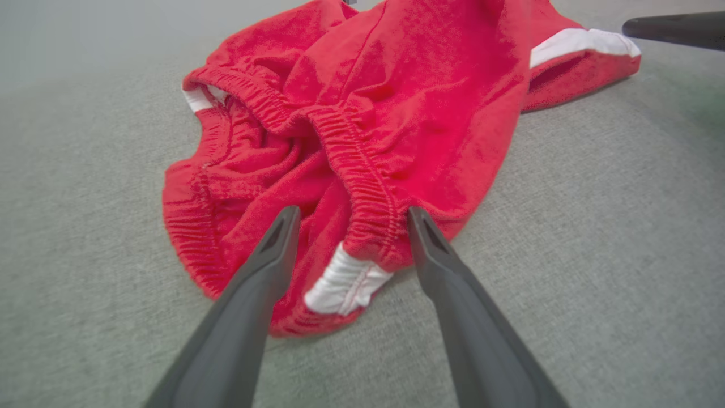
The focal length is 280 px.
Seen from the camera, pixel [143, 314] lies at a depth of 111 millimetres.
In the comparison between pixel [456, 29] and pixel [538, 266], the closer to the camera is pixel [538, 266].
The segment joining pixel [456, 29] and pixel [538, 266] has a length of 130 millimetres.
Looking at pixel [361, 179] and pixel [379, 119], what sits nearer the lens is pixel [361, 179].
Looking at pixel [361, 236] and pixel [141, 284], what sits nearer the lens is pixel [361, 236].
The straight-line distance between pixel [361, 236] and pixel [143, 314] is 98 millimetres.
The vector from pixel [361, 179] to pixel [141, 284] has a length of 107 millimetres.
